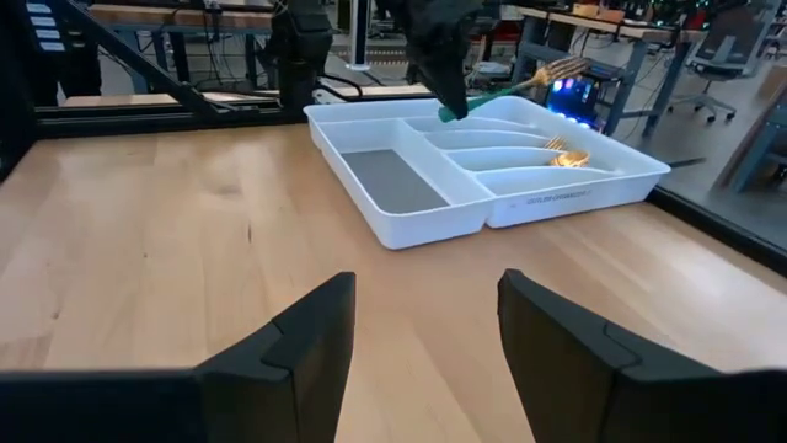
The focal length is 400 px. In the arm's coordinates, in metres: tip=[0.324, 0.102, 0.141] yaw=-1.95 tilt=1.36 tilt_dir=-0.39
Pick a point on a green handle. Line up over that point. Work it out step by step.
Green handle: pixel (444, 115)
Going straight down, the gripper lands: below the image
Offset right in the image ≈ 0.055 m
Offset up in the image ≈ 0.396 m
Image right, in the arm's axes = (cos(yaw), sin(yaw)) = (cos(-1.95), sin(-1.95)) = (-0.370, -0.929)
Image up, in the arm's axes = (-sin(yaw), cos(yaw)) = (0.929, -0.370)
Move = offset right * image right + offset up * image up = 0.055 * (-0.370, -0.929) + 0.396 * (0.929, -0.370) = (0.348, -0.198) m
Target = tip + move = (0.324, 0.102) + (0.348, -0.198) = (0.672, -0.096) m
Distance to move = sqrt(0.348^2 + (-0.198)^2) = 0.400 m
Lined up before the move (within 0.02 m)? 0.400 >= 0.02, so no
